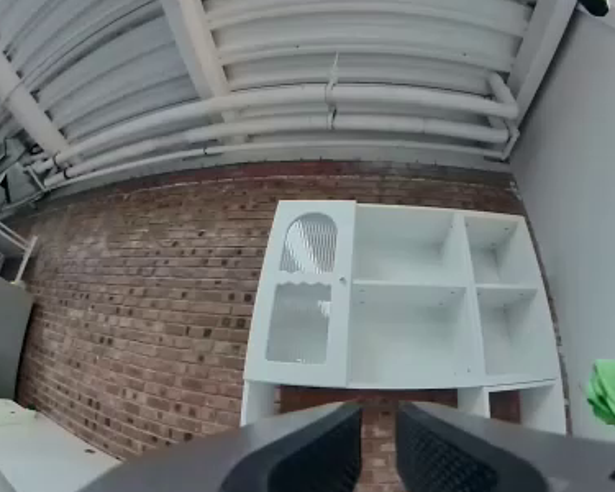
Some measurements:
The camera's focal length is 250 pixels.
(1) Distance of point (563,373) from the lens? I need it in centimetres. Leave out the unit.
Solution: 64.8
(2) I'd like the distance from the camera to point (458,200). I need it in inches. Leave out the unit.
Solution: 49.7
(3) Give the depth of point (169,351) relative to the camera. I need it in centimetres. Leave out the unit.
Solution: 113.8
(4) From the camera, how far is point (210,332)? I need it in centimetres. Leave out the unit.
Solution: 114.2
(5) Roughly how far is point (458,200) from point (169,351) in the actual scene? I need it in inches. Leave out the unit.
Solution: 68.6
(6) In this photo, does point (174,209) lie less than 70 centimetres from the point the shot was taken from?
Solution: no
